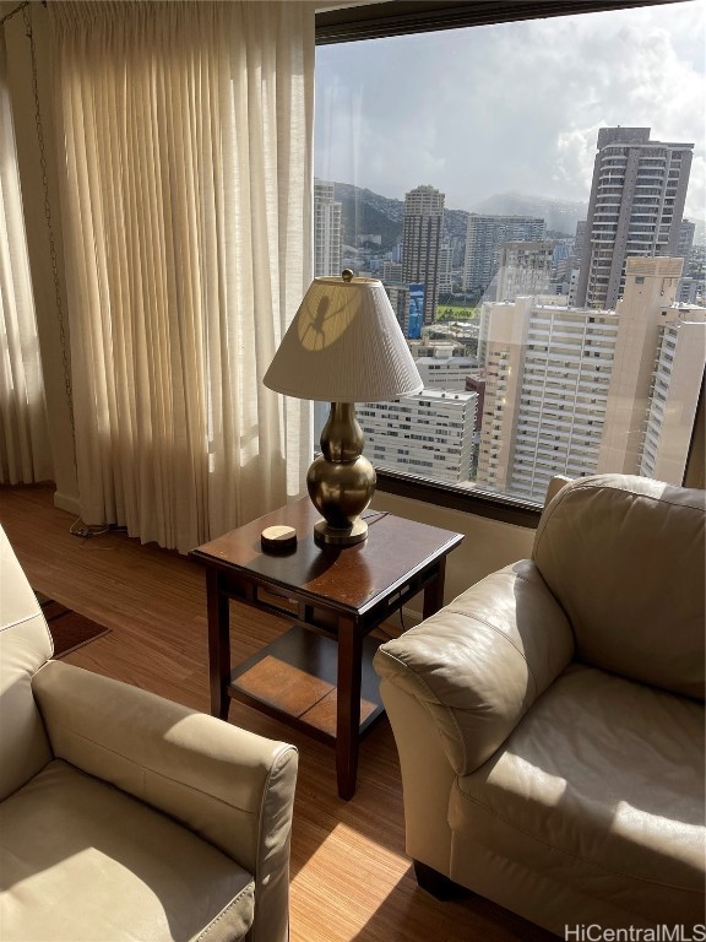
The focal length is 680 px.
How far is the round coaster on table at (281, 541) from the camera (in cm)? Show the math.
Opposite edges: (260, 539), (297, 539)
Real size ≈ 10.3 cm
Size in pixels = 297 − 260 = 37 px
Distance from the camera = focal length × real size ÷ size in pixels = 680 × 10.3 ÷ 37 = 189.3 cm
